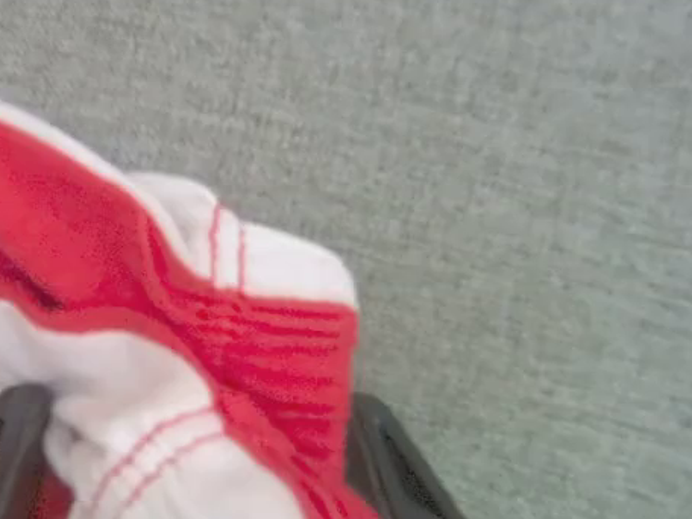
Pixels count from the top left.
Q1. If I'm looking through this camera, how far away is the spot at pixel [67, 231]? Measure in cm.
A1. 9.8

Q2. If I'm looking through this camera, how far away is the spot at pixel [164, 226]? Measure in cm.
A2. 9.7

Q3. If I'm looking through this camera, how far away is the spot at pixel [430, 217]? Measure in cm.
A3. 10.8

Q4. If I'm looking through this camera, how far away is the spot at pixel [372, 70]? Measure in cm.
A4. 11.1

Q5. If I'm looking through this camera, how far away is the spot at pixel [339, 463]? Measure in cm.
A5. 9.3

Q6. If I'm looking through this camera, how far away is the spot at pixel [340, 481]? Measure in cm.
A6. 9.0

